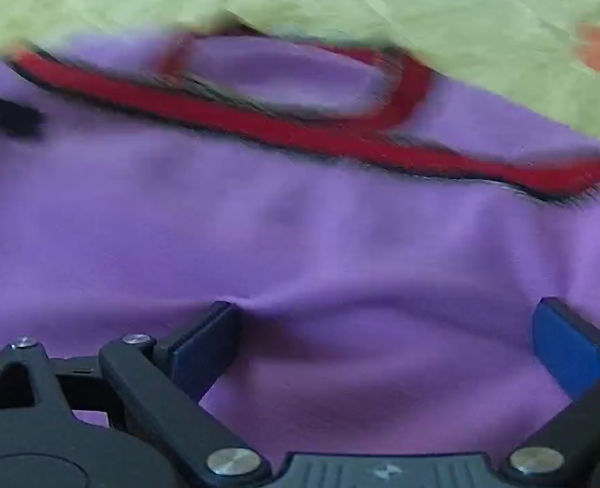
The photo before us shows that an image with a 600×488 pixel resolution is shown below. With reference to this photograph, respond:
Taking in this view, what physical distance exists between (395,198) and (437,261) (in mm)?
34

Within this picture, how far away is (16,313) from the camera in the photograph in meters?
0.156

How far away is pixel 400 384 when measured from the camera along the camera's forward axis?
13.4cm

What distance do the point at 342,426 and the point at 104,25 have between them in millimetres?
361

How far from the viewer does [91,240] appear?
18.4 centimetres

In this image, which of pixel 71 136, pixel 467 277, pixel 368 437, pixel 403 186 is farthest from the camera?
pixel 71 136

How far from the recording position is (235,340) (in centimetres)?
14.4

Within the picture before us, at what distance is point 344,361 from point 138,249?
0.084m

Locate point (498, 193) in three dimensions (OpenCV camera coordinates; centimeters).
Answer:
(7.0, -1.7, 17.2)

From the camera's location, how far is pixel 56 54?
320 mm

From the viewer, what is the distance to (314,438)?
0.126m

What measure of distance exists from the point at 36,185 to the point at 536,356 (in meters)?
0.206

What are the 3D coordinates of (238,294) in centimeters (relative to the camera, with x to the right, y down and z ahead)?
(-1.9, 1.6, 16.1)

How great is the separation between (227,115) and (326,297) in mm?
120

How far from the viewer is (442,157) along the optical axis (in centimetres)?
19.4

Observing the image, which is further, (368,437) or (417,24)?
(417,24)

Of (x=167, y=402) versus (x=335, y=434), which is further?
(x=335, y=434)

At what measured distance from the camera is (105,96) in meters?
0.257

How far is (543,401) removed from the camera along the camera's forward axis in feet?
0.368

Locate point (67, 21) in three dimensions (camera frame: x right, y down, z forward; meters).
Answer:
(-0.208, -0.181, 0.384)

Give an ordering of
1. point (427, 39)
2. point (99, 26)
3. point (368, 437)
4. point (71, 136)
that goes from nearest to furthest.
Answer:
1. point (368, 437)
2. point (71, 136)
3. point (427, 39)
4. point (99, 26)

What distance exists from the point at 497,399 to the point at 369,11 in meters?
0.291

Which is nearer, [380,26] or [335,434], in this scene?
[335,434]
